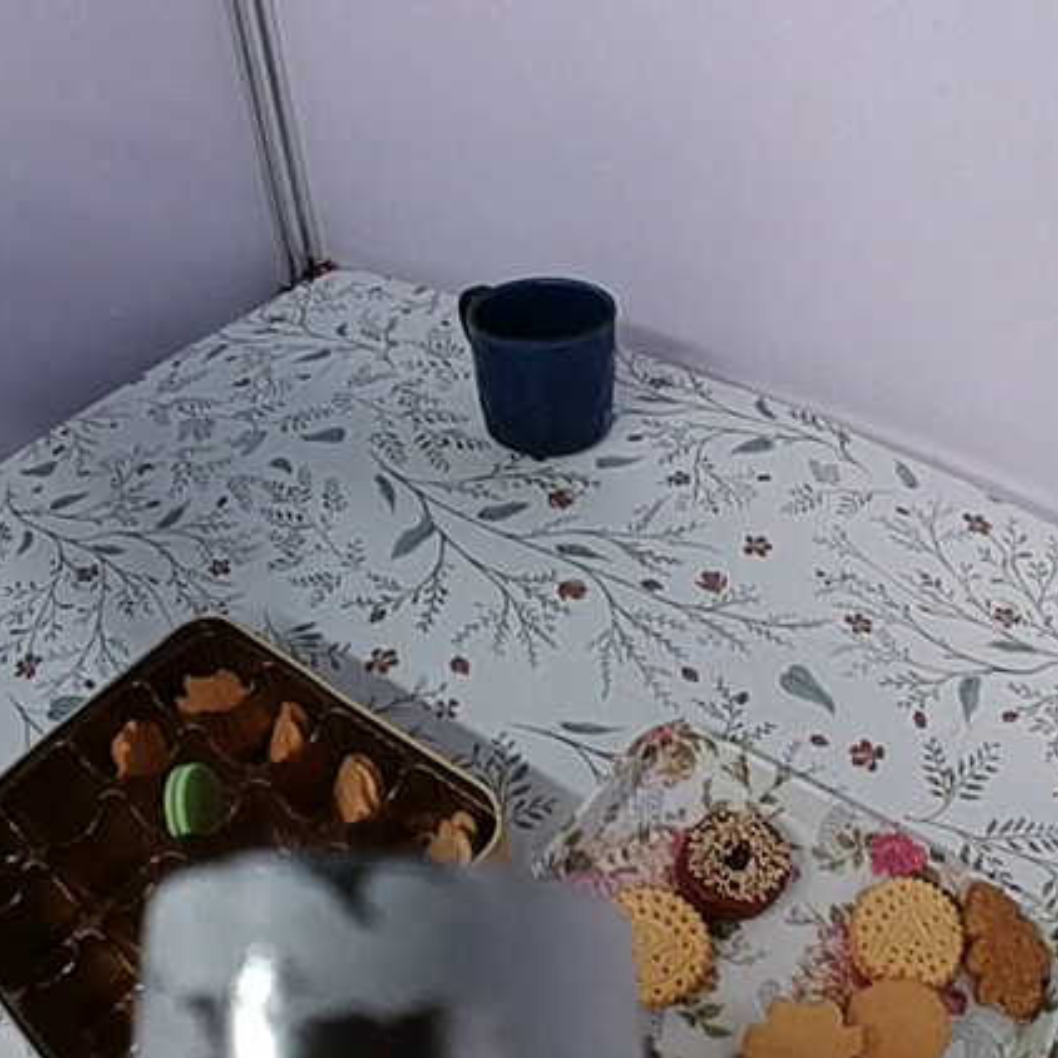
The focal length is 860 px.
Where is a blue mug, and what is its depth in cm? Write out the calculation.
Location: (522, 319)
Edge pixels: (477, 368), (612, 368)
Size in pixels = 612 − 477 = 135 px
True size ≈ 8.0 cm
Distance = focal length × true size ÷ size in pixels = 860 × 8.0 ÷ 135 = 51.0 cm
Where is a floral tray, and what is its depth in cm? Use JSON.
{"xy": [678, 775], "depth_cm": 35.0}
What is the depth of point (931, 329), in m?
0.449
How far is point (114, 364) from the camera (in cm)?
72.6
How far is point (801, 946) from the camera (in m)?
0.287
